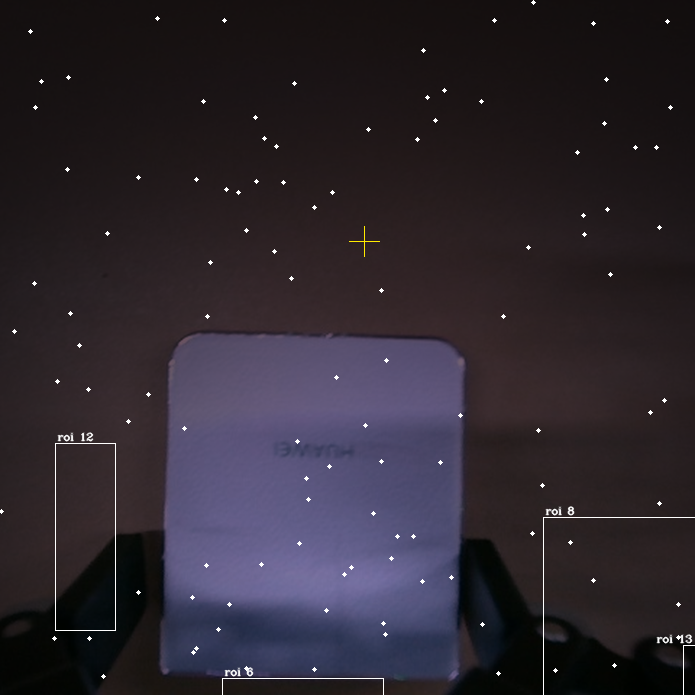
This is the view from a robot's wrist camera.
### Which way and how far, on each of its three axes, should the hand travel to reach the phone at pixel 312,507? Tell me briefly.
2 mm right, 23 mm up and 22 mm back, gripper frame.

